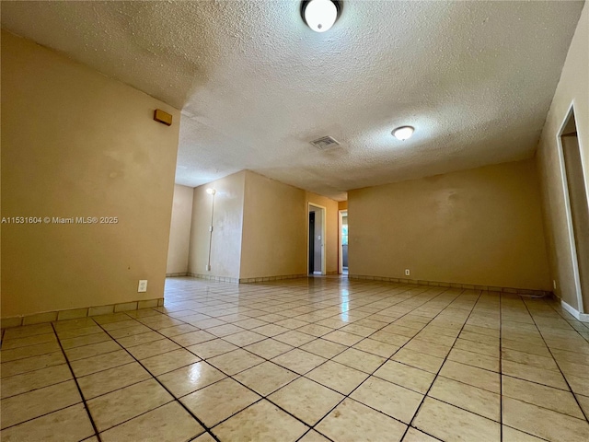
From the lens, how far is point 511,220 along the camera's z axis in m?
4.12

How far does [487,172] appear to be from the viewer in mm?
4430

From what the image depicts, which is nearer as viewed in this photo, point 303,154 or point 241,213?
point 303,154

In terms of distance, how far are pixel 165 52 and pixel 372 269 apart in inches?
216

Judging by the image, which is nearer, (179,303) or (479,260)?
(179,303)

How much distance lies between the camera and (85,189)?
217 centimetres

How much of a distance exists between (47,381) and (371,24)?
2929 millimetres

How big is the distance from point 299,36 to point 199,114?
67.5 inches

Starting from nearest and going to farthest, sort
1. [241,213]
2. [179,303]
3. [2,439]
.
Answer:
[2,439] → [179,303] → [241,213]

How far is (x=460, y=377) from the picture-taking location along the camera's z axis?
1.22 meters

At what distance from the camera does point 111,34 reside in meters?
1.91

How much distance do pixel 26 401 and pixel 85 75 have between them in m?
2.65

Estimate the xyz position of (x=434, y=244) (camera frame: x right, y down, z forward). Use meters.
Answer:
(2.95, 0.49, 4.88)

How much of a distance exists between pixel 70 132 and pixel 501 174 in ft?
20.5

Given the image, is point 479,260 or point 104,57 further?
point 479,260

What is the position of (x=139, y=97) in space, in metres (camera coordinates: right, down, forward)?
(-1.72, -1.38, 2.58)

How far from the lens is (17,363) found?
127 cm

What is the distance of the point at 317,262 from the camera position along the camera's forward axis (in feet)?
23.2

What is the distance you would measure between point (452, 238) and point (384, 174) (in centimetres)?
187

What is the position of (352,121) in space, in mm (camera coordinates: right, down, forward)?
(758, -1317, 3061)

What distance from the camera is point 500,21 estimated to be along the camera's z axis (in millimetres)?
1726

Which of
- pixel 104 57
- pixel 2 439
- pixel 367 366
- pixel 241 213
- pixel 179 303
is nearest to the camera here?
pixel 2 439

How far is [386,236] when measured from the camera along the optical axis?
560cm
